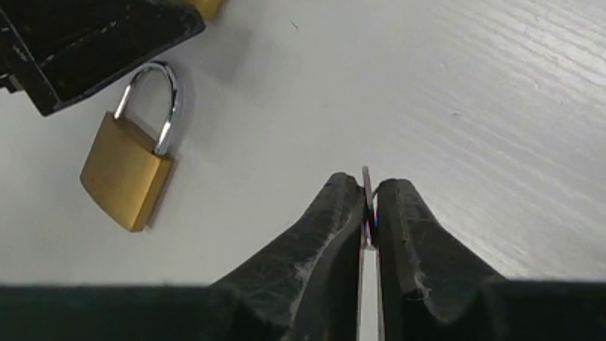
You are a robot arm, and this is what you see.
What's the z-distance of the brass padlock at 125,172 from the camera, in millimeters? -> Roughly 360 millimeters.
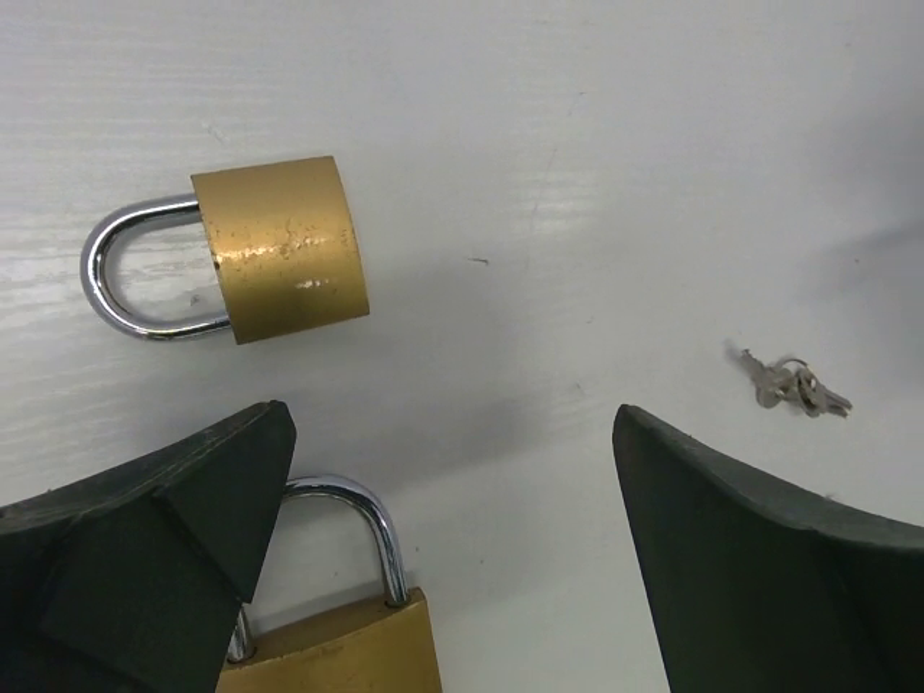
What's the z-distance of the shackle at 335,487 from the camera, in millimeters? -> Roughly 177 millimeters.
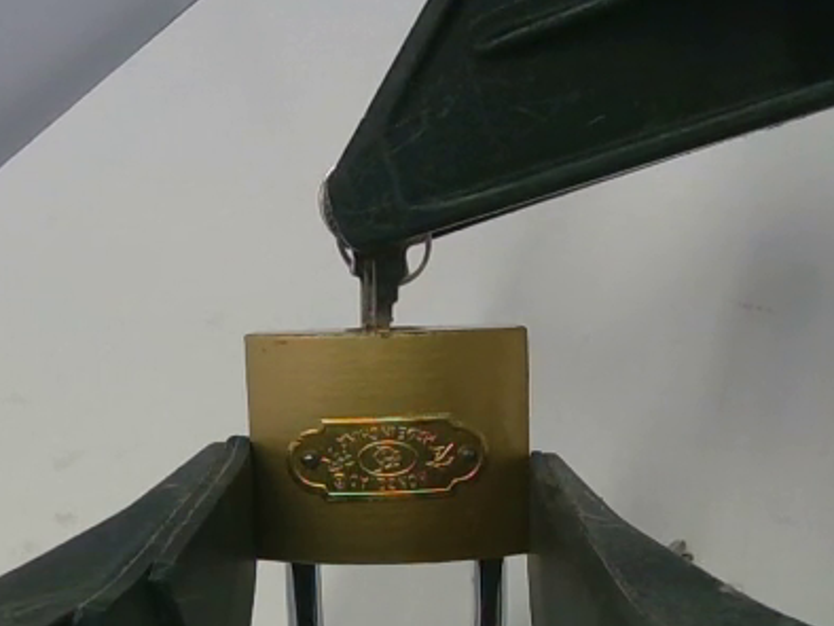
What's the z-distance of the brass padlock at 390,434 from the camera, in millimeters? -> Roughly 136 millimeters.
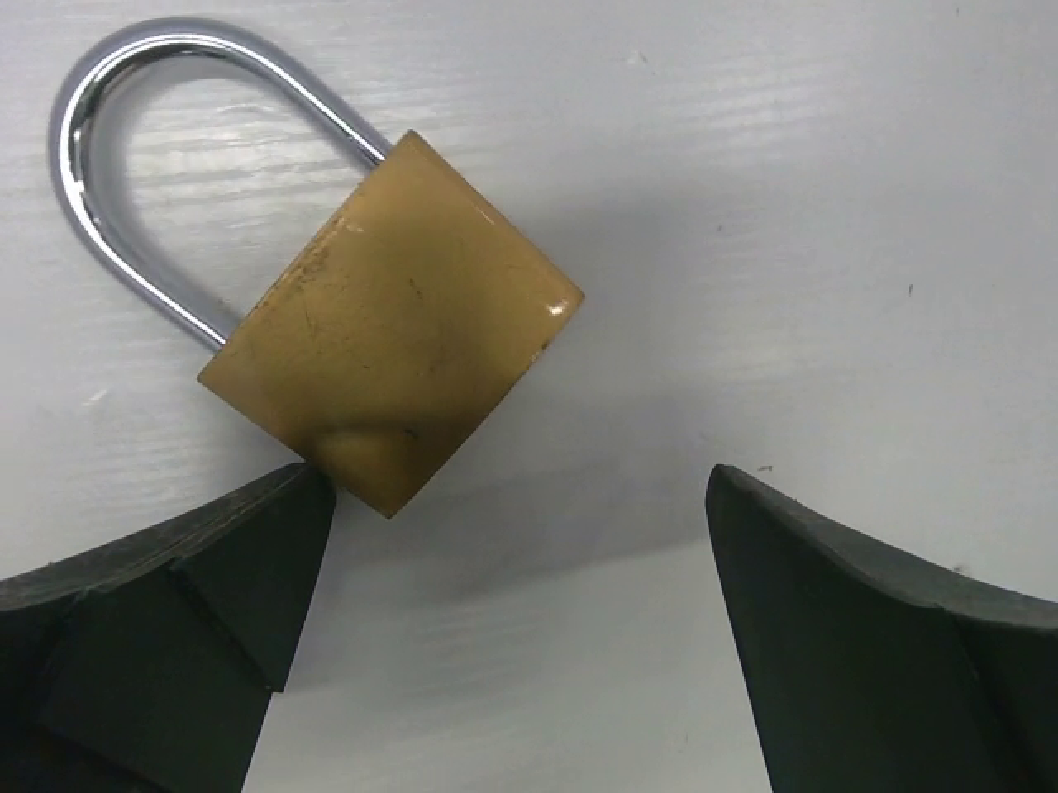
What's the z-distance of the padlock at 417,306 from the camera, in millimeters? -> Roughly 126 millimeters.
